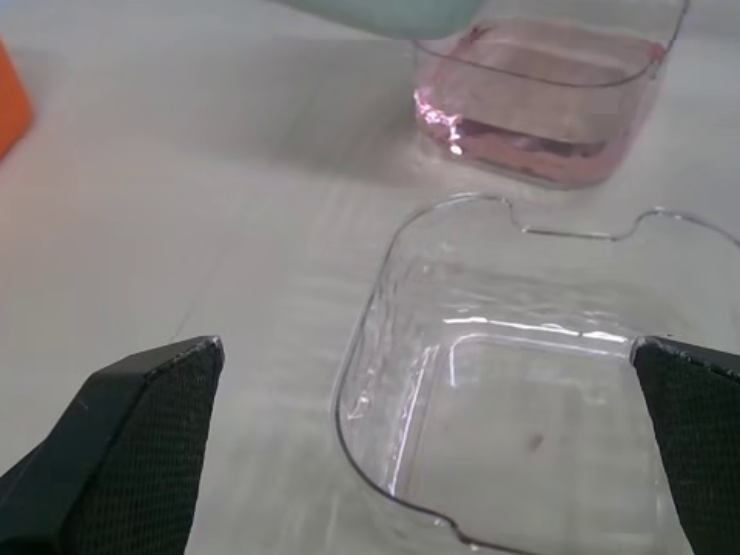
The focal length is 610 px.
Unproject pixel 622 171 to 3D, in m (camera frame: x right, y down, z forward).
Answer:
(0.161, -0.068, 0.390)

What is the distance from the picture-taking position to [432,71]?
378 mm

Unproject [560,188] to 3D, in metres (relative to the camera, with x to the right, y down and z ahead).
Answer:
(0.119, -0.055, 0.381)

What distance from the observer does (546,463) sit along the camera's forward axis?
0.26 metres

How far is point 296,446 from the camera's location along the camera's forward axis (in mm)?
277

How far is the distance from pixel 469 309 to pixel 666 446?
22.5 centimetres

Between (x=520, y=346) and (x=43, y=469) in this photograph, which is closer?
(x=43, y=469)

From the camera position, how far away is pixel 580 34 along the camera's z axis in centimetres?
45.0

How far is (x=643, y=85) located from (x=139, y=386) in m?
0.35

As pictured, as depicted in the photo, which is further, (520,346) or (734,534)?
(520,346)

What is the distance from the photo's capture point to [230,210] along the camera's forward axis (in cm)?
39.5

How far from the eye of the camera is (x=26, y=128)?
483mm

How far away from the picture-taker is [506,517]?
0.25 meters

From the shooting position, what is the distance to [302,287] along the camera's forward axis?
1.131ft

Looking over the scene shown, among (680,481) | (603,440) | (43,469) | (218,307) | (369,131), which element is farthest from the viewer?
(369,131)

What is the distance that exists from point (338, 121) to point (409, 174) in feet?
0.27

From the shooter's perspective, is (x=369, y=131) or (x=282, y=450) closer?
(x=282, y=450)

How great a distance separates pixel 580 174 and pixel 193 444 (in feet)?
1.10

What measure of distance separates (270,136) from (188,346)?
377 millimetres

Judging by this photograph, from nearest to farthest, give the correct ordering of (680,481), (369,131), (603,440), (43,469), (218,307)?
(43,469)
(680,481)
(603,440)
(218,307)
(369,131)

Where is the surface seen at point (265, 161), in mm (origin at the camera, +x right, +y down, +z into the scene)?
(-72, -81, 427)

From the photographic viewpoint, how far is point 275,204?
396 mm

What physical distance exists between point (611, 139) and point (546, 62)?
11.9cm
